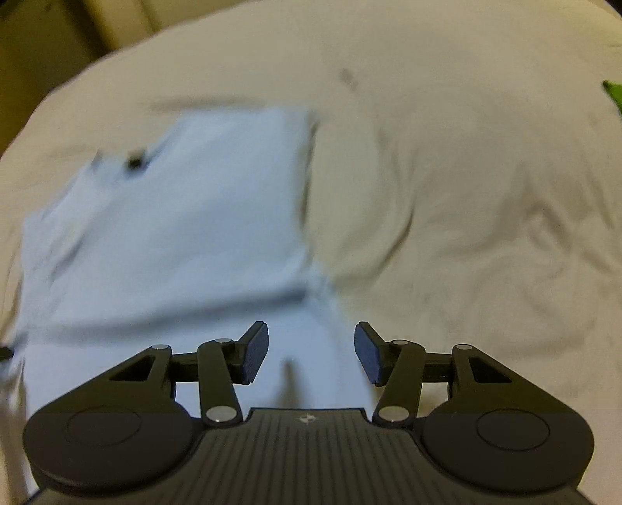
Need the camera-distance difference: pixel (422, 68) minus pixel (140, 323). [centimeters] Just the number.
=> 6.6
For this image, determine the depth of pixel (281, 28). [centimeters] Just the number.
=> 42.3
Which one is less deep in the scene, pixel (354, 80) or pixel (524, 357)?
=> pixel (524, 357)
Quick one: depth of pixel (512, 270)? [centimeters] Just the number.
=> 18.6
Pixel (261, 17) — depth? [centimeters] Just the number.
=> 48.1
